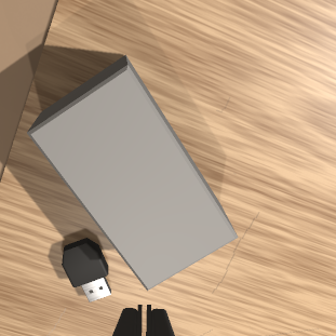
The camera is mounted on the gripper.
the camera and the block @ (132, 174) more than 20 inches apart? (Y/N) N
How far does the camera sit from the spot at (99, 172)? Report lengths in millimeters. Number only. 186
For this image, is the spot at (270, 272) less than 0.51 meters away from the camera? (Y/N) Y
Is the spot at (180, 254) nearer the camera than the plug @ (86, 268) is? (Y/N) Y
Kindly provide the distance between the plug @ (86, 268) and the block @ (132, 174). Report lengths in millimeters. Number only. 69
